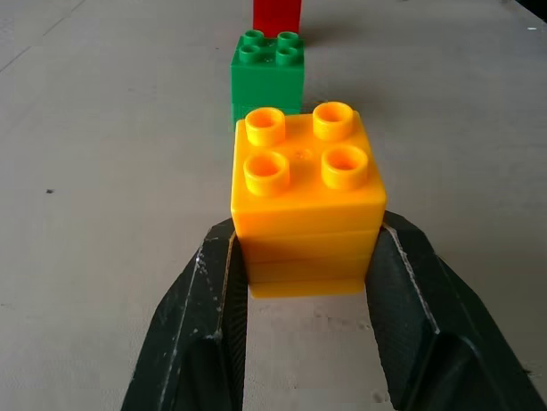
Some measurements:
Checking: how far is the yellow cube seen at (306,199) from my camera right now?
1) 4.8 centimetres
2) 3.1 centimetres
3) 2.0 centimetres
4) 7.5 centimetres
4
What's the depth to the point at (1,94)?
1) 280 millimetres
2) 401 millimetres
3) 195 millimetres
3
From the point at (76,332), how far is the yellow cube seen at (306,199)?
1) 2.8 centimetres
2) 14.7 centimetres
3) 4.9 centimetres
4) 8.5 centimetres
4
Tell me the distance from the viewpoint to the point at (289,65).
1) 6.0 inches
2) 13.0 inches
1
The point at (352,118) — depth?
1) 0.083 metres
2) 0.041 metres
1
